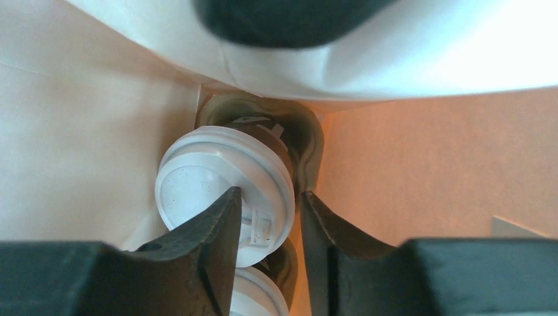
For this image, is pixel column 240, row 253 less than 10in away from the camera? (Y/N) -> Y
Length of the straight line joining pixel column 266, row 209 and pixel column 349, row 256? -> 3.7in
What's the z-distance of pixel column 503, row 266 from the camera? -> 1.3in
Distance from camera to pixel column 290, row 120 minus distance to pixel column 349, row 256: what is it? -> 6.8in
I want to know how far pixel column 266, row 209 is from the camera. -> 6.1in
Estimate the real-world distance between pixel column 240, row 253 and pixel column 285, row 270. -> 3.8in
